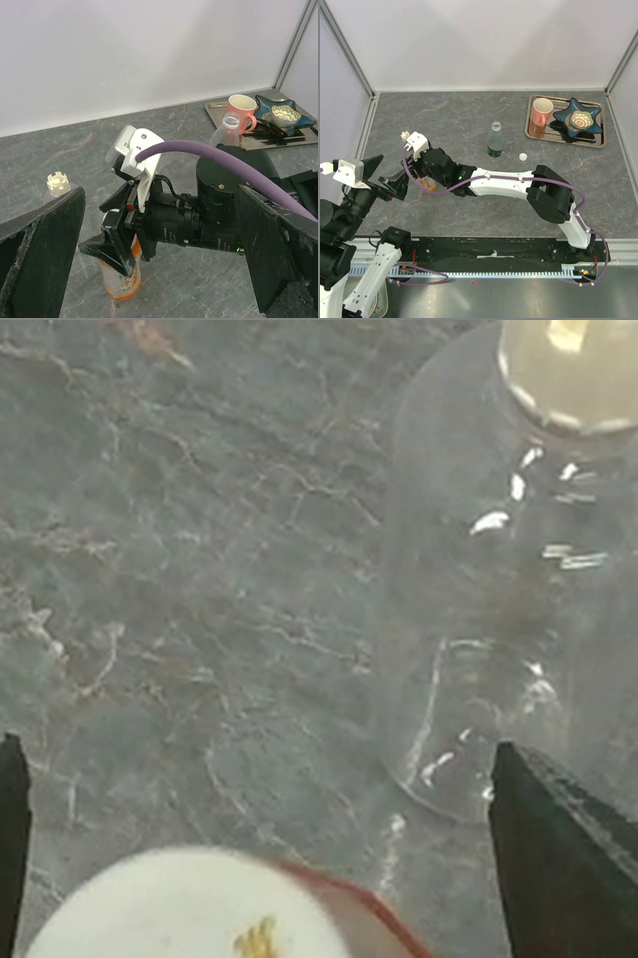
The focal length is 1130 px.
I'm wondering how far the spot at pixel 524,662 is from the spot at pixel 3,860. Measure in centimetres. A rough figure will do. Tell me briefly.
Estimated: 15 cm.
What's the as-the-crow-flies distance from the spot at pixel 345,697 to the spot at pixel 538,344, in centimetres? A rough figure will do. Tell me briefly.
approx 18 cm
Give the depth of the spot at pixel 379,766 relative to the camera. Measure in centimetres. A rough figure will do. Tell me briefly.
Roughly 34 cm from the viewpoint.
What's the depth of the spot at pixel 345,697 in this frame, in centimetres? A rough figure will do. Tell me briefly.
I'd estimate 35 cm.
